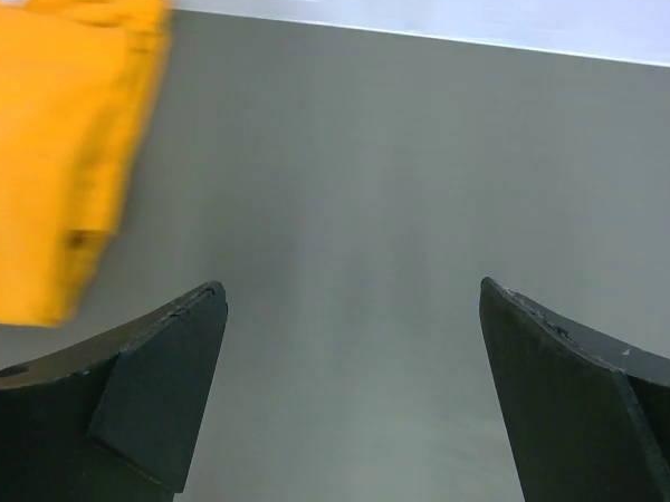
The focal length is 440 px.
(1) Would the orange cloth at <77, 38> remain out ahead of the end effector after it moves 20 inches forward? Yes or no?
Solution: no
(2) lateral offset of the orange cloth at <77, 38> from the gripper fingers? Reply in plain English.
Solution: About 7.6 inches left.
